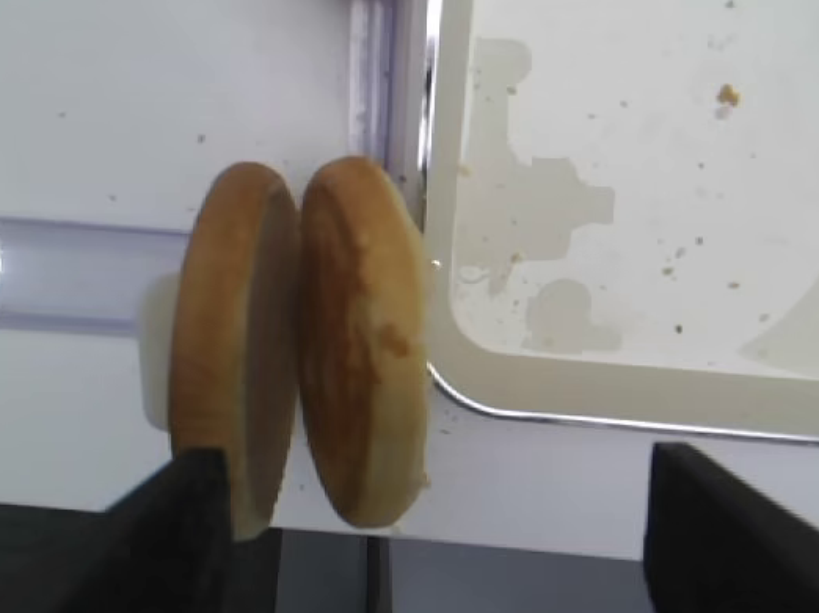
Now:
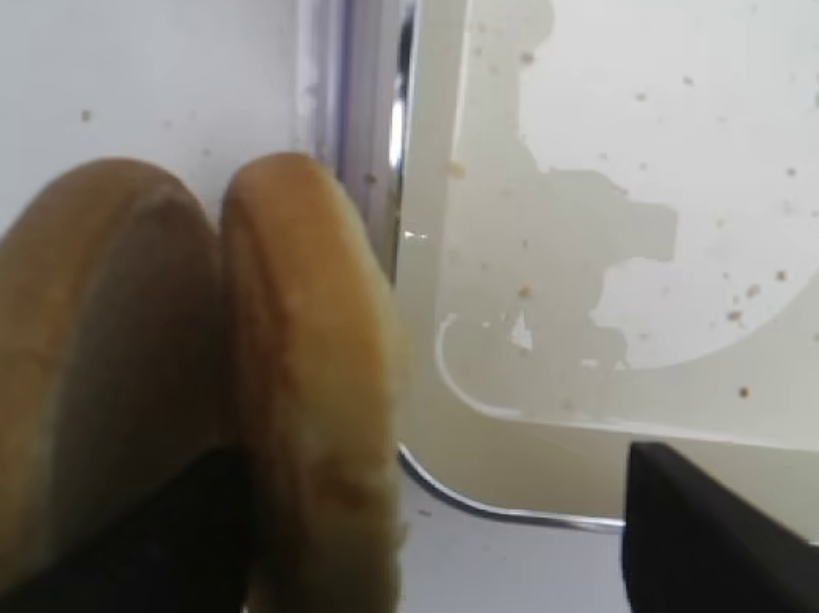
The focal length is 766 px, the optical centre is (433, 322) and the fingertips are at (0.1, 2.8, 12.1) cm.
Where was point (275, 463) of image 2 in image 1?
[350, 342]
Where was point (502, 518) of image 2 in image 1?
[505, 417]
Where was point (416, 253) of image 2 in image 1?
[436, 232]
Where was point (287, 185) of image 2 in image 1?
[355, 174]
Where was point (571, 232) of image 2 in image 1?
[547, 212]
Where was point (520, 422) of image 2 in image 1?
[513, 355]
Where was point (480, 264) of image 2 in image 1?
[482, 237]
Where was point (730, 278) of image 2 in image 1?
[663, 243]
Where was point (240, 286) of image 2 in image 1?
[322, 241]
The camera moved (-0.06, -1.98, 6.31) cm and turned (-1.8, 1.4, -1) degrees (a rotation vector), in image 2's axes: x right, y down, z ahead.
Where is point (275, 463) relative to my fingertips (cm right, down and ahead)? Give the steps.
In image 1: (350, 342)
Lens distortion: small
With the camera's turn undone = (350, 342) rotated by (1.8, -1.4, 1) degrees = (331, 316)
Parallax in y = 316 - 463 = -147 px
Pixels from centre = 316 - 322 = -6 px
Depth = (focal length · move down - pixels from centre · move ahead) / parallax = (766 · (-1.98) - (-6) · 6.31) / (-147) = (-1516.68 - (-37.86)) / (-147) = -1478.82 / (-147) = 10.1 cm
Right of the camera = (x - centre x) · depth / focal length = (275 - 433) · 10.1 / 766 = -2.1 cm
Down from the camera = (y - centre y) · depth / focal length = (463 - 322) · 10.1 / 766 = 1.9 cm
Offset = (right, down, depth) - fingertips = (-2.1, 1.9, 10.1) - (0.1, 2.8, 12.1) = (-2.2, -0.9, -2.0) cm
Would the fingertips close on that exact spot? maybe
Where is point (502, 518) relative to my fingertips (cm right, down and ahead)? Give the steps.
In image 1: (505, 417)
Lens distortion: small
With the camera's turn undone = (505, 417) rotated by (1.8, -1.4, 1) degrees = (484, 394)
Parallax in y = 394 - 518 = -124 px
Pixels from centre = 394 - 322 = 72 px
Depth = (focal length · move down - pixels from centre · move ahead) / parallax = (766 · (-1.98) - 72 · 6.31) / (-124) = (-1516.68 - 454.32) / (-124) = -1971 / (-124) = 15.9 cm
Right of the camera = (x - centre x) · depth / focal length = (502 - 433) · 15.9 / 766 = 1.4 cm
Down from the camera = (y - centre y) · depth / focal length = (518 - 322) · 15.9 / 766 = 4.1 cm
Offset = (right, down, depth) - fingertips = (1.4, 4.1, 15.9) - (0.1, 2.8, 12.1) = (1.3, 1.3, 3.8) cm
Would the fingertips close on that exact spot? no
